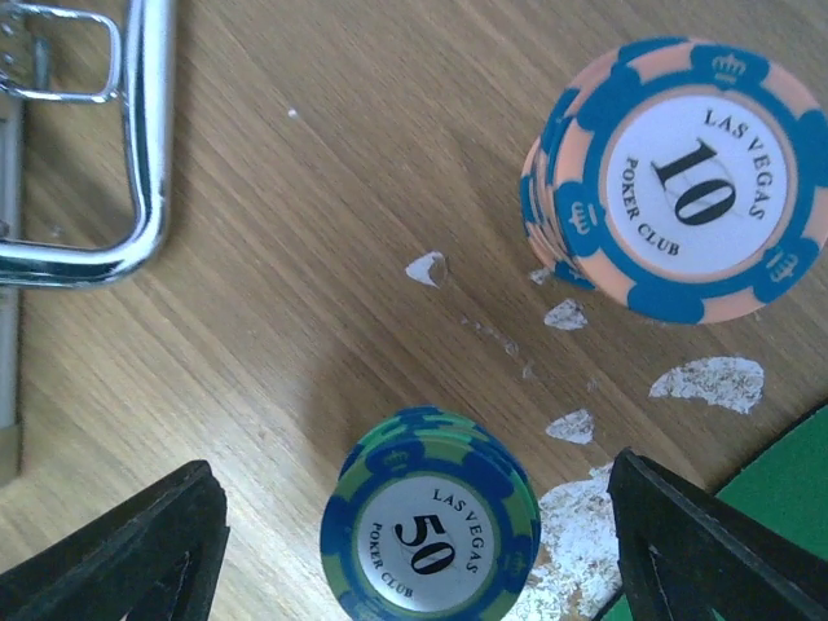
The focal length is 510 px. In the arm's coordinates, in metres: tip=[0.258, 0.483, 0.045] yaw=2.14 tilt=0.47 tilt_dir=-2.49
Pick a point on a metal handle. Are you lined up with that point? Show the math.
Metal handle: at (32, 265)
Where the gripper would land: (418, 486)
Gap right in the picture ≈ -0.081 m
Gap up in the picture ≈ 0.044 m
Picture right, in the arm's axes = (cos(yaw), sin(yaw)) = (cos(2.14), sin(2.14)) = (-0.539, 0.842)
Picture up, in the arm's axes = (-sin(yaw), cos(yaw)) = (-0.842, -0.539)
Move = gap right * picture right + gap up * picture up = -0.081 * (-0.539, 0.842) + 0.044 * (-0.842, -0.539) = (0.007, -0.092) m
New position = tip + move = (0.258, 0.483) + (0.007, -0.092) = (0.265, 0.391) m
Distance to move = sqrt(0.007^2 + (-0.092)^2) = 0.092 m
Lined up (within 0.02 m)? 0.092 >= 0.02, so no
